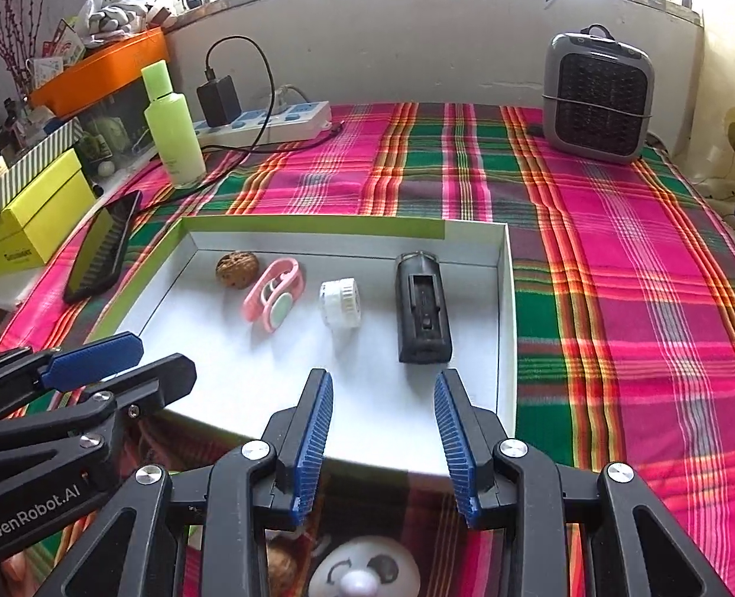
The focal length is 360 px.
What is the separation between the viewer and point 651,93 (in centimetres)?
22.9

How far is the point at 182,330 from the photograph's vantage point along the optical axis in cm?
22.4

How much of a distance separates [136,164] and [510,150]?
56.6cm

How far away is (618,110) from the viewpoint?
25.6 cm

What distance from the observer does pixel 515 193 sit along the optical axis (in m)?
0.28

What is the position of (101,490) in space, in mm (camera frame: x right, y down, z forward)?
(-73, 53, 69)

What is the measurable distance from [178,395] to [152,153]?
550 millimetres

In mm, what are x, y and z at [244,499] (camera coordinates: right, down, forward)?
(-25, 41, 63)

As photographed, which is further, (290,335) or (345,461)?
(290,335)

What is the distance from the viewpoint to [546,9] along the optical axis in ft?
1.18

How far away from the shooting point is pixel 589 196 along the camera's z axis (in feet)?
0.88

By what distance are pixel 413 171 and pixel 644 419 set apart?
0.27 metres

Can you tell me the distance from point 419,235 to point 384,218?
0.02m

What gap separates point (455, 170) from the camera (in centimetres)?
30.8

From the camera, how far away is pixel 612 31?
1.133ft

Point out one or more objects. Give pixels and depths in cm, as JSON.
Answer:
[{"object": "heater", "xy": [595, 93], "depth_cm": 25.7}, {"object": "phone", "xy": [102, 253], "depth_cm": 29.5}, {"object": "green bottle", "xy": [172, 128], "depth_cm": 32.2}]

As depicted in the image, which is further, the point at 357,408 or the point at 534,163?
the point at 534,163

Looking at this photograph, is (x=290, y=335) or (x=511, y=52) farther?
(x=511, y=52)
